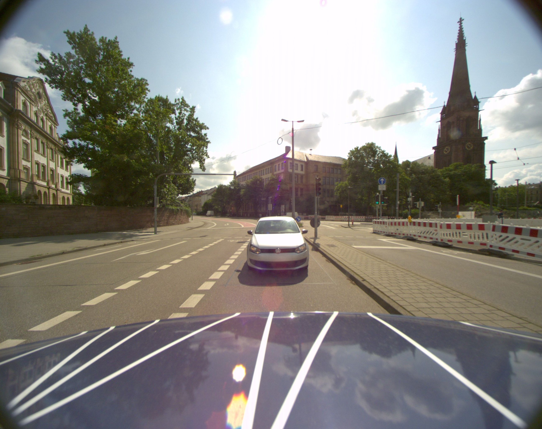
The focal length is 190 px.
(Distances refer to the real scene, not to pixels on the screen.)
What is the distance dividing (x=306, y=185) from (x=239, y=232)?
53.2m

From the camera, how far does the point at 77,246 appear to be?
33.4ft

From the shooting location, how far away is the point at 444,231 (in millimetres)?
8926

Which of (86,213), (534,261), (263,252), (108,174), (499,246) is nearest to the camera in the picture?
(263,252)

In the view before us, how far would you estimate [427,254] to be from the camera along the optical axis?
25.1ft

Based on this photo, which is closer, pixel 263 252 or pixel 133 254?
pixel 263 252

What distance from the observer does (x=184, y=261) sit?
22.6 feet

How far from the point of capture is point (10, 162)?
25492 millimetres

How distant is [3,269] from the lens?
21.3 feet

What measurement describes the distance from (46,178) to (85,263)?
1685 inches

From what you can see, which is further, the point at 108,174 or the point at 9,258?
the point at 108,174

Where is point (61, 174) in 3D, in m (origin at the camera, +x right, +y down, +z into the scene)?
(-45.42, -9.04, 41.06)

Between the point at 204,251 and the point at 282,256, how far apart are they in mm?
5345

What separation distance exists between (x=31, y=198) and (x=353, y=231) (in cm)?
4366

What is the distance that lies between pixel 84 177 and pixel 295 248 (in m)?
21.6

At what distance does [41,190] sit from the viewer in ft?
104

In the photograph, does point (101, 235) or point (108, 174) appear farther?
point (108, 174)

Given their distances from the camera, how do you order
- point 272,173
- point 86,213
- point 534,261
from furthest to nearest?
point 272,173
point 86,213
point 534,261

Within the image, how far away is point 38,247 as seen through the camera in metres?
9.83

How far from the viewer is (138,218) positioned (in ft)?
65.2

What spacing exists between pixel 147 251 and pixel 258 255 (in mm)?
7530

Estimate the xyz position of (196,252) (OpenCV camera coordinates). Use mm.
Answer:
(-3426, 1609, 8645)

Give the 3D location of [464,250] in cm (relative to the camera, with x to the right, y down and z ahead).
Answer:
(924, 161, 916)
